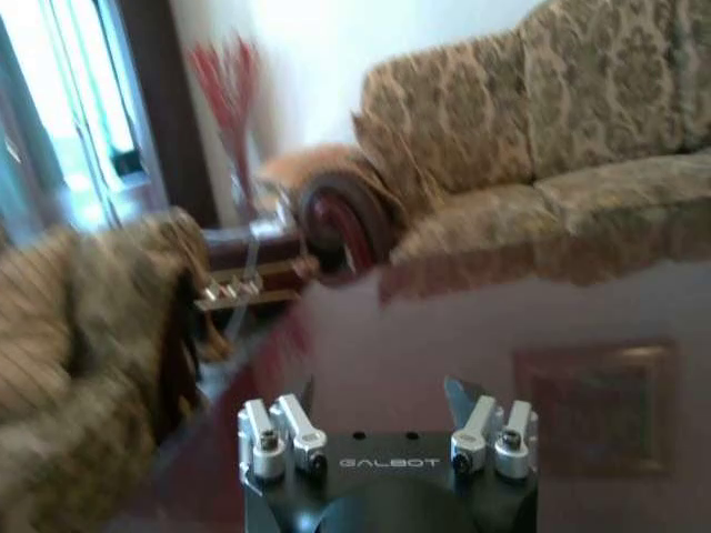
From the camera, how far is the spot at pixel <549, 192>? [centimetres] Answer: about 127.9 centimetres
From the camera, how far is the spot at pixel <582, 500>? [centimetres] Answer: about 23.9 centimetres
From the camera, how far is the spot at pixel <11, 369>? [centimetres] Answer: about 70.9 centimetres
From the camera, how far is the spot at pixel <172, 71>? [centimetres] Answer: about 215.5 centimetres
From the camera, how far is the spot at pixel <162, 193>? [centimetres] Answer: about 204.8 centimetres
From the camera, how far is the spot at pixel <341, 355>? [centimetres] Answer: about 49.4 centimetres
